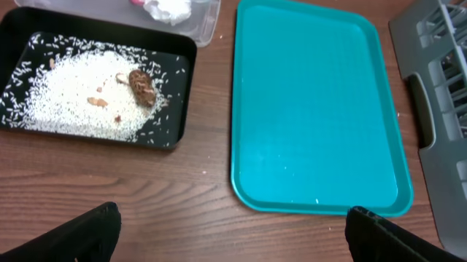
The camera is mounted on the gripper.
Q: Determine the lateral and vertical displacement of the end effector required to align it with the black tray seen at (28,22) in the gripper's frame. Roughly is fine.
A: left by 31 centimeters, up by 7 centimeters
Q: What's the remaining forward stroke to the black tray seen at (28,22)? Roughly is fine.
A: 31 centimeters
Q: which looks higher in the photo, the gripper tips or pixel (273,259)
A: the gripper tips
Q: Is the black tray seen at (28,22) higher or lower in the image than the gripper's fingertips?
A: higher
